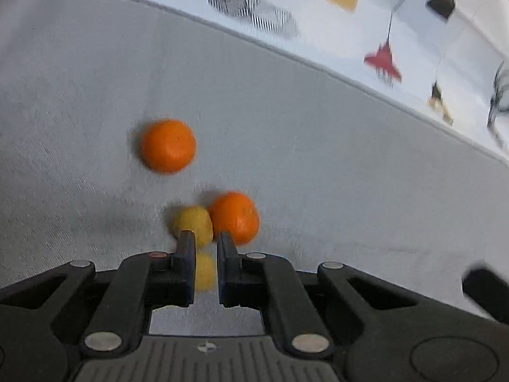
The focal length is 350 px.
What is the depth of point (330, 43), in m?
0.439
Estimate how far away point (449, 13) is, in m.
0.442
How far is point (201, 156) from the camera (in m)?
0.284
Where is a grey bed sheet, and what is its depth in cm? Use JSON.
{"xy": [30, 145], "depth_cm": 22.9}
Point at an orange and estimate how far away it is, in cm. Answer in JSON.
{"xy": [235, 218], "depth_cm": 24.2}
